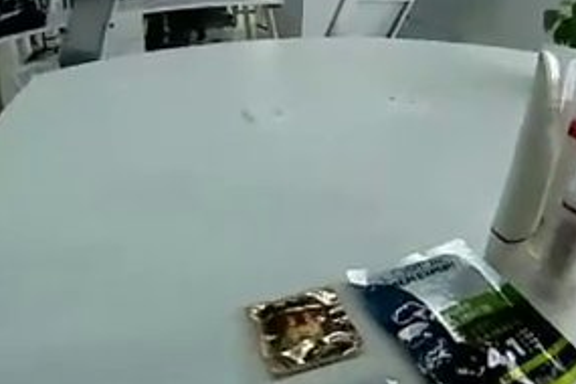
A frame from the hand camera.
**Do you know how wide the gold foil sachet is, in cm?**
6.2 cm.

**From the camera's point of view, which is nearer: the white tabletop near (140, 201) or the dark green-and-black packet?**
The dark green-and-black packet.

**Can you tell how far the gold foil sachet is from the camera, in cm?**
27.9 cm.

